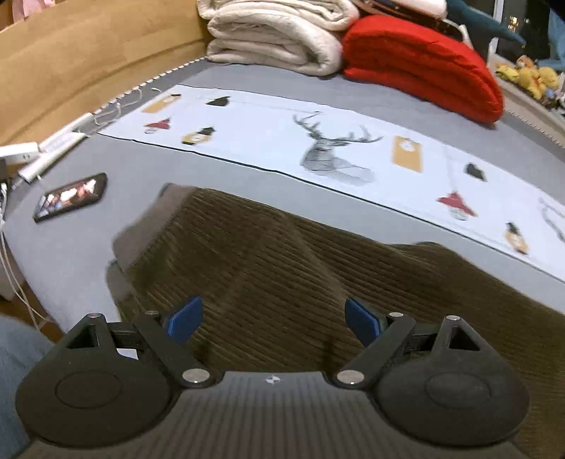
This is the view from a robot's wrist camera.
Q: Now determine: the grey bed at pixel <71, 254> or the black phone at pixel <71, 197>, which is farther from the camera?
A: black phone
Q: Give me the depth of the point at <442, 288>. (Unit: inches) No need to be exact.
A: 9
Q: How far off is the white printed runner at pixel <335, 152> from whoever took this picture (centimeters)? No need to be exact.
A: 42
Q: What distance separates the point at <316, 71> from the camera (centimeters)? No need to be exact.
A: 69
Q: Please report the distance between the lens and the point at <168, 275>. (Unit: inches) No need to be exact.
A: 9
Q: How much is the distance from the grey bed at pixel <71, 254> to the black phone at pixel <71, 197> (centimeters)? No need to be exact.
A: 13
